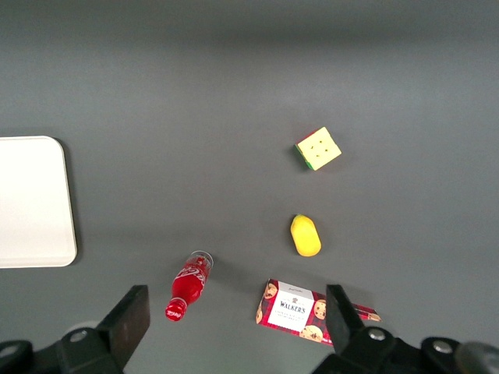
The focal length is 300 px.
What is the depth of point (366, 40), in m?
0.554
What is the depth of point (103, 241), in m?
0.617
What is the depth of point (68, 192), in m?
0.600
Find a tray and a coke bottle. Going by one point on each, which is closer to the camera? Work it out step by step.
Tray: pixel (32, 202), depth: about 60.4 cm
Coke bottle: pixel (187, 287), depth: about 49.6 cm
Compare the depths: 49.6 < 60.4
Answer: coke bottle
